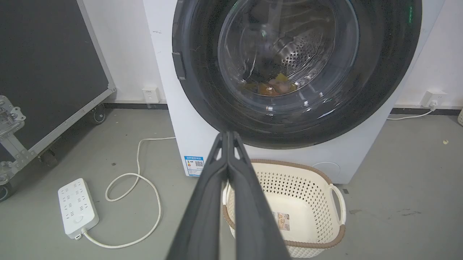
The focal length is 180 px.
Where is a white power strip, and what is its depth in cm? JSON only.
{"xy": [79, 215], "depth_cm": 58.3}
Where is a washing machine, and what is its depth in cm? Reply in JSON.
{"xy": [285, 69], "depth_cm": 46.0}
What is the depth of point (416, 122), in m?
0.95
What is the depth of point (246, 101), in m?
0.50
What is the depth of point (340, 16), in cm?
36.0
